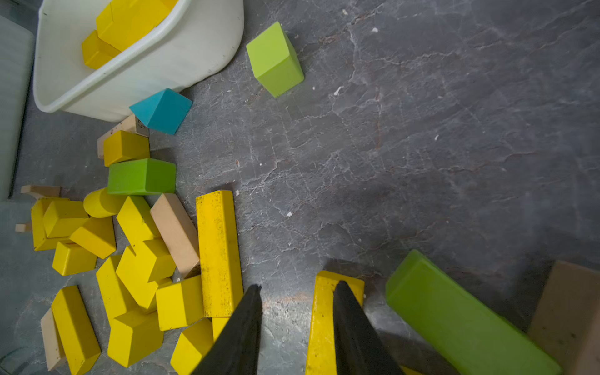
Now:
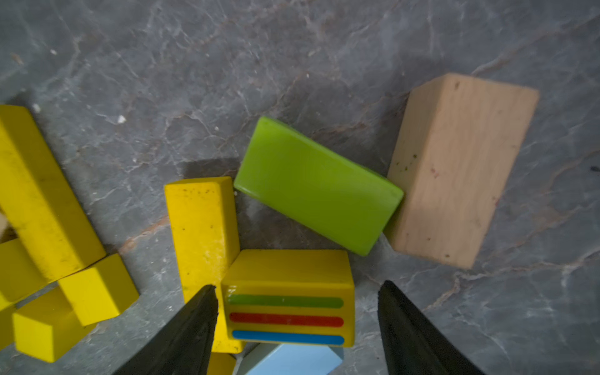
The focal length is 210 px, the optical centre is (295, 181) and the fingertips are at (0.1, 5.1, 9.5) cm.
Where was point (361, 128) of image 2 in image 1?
[497, 277]
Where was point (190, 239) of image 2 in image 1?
[326, 326]
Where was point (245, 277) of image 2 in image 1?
out of view
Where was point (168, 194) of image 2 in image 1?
[318, 283]
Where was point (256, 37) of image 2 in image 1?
[406, 186]
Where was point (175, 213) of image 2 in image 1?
[319, 300]
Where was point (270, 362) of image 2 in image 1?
out of view
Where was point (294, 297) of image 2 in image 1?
out of view
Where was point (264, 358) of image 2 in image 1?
out of view
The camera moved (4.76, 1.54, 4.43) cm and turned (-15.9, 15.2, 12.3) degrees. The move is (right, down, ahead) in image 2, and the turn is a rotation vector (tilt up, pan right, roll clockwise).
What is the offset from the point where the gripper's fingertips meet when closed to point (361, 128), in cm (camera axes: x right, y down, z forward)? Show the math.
Match in image 1: (497, 277)
Lens distortion: small
Without the rotation = (497, 277) rotated by (15.9, -15.2, -12.3) degrees = (410, 173)
Shift in x = 410 − 361 = 49 px
Pixels from centre = 410 − 295 = 115 px
Depth = (focal length × move right − pixels from centre × move ahead) / shift = (210 × 4.76 − 115 × 4.43) / 49 = (999.6 − 509.45) / 49 = 490.15 / 49 = 10.0 cm
Right of the camera = (x − centre x) × depth / focal length = (361 − 295) × 10.0 / 210 = 3.1 cm
Down from the camera = (y − centre y) × depth / focal length = (128 − 181) × 10.0 / 210 = -2.5 cm
From the fingertips = (right, down, depth) − fingertips = (3.1, -2.5, 10.0) − (0.1, 5.1, 9.5) = (3.0, -7.6, 0.5) cm
Would closing now pinch that exact spot? no
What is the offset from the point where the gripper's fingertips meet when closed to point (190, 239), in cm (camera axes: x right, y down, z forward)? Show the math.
Match in image 1: (326, 326)
Lens distortion: small
Without the rotation = (326, 326) rotated by (15.9, -15.2, -12.3) degrees = (290, 248)
Shift in x = 290 − 190 = 100 px
Pixels from centre = 290 − 295 = -5 px
Depth = (focal length × move right − pixels from centre × move ahead) / shift = (210 × 4.76 − (-5) × 4.43) / 100 = (999.6 − (-22.15)) / 100 = 1021.75 / 100 = 10.2 cm
Right of the camera ≈ -5.1 cm
Down from the camera ≈ 2.6 cm
From the fingertips = (right, down, depth) − fingertips = (-5.1, 2.6, 10.2) − (0.1, 5.1, 9.5) = (-5.2, -2.5, 0.7) cm
Would closing now pinch that exact spot? no
